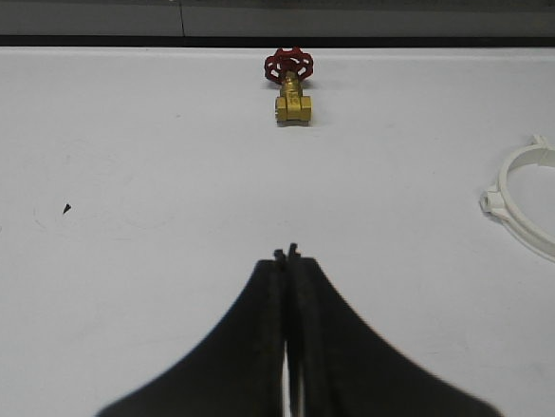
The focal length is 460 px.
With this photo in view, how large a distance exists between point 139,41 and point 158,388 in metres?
0.533

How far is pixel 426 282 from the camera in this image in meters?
0.362

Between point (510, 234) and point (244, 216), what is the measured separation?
224 millimetres

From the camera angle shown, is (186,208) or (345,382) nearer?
(345,382)

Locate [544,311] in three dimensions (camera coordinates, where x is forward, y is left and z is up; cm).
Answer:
(35.1, -19.8, -7.6)

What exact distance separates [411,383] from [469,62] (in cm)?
54.8

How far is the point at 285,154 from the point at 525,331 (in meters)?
0.241

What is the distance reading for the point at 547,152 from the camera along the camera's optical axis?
43.3 centimetres

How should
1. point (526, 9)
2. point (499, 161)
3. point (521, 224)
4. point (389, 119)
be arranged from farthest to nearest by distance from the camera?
point (526, 9) > point (389, 119) > point (499, 161) > point (521, 224)

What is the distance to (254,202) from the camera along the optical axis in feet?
1.317

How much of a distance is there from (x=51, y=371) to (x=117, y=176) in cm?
16.7

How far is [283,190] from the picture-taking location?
0.411 metres

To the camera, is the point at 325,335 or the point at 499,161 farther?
the point at 499,161

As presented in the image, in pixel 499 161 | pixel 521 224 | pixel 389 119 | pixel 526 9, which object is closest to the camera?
pixel 521 224

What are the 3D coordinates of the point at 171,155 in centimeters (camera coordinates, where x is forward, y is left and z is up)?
(43.0, 9.8, 4.9)

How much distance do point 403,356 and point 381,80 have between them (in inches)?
18.69

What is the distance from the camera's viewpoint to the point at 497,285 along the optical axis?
0.362 m

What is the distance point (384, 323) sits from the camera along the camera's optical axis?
341mm

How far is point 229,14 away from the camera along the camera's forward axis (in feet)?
1.667

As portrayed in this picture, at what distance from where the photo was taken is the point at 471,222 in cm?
39.8

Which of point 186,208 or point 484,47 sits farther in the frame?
point 484,47

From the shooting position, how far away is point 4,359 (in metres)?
0.316

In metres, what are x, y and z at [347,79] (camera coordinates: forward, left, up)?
(0.509, -0.078, 0.143)
